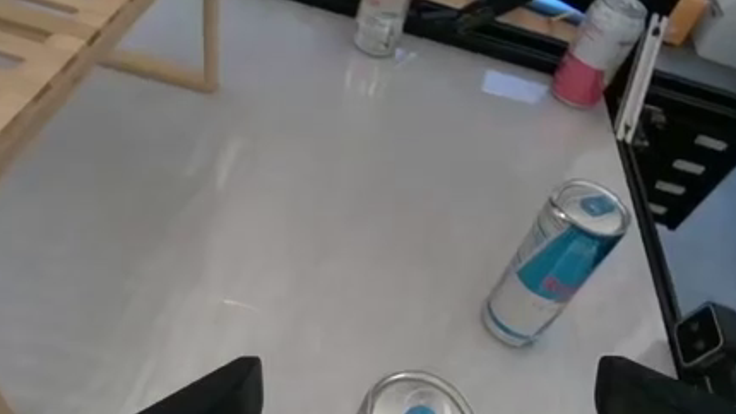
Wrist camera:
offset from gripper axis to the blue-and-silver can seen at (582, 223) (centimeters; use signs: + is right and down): 12, 3
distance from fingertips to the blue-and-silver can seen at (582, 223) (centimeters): 27
